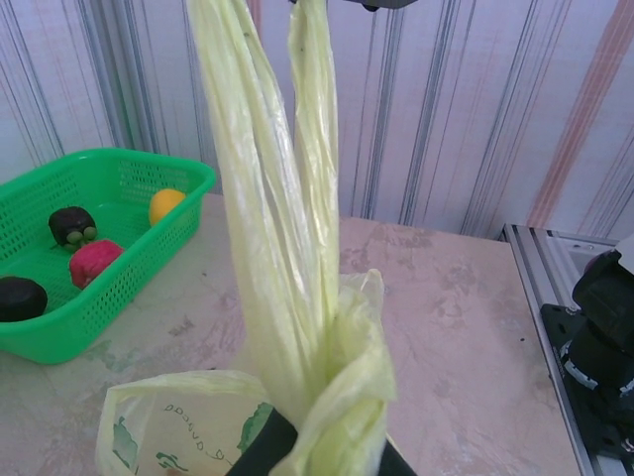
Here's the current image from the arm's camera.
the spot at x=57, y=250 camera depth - 57 centimetres
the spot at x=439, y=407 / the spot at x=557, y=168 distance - 46 centimetres
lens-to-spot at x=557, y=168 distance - 63 centimetres
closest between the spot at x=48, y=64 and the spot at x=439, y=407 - the spot at x=439, y=407
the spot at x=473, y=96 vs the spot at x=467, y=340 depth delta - 13 centimetres
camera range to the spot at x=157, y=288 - 52 centimetres
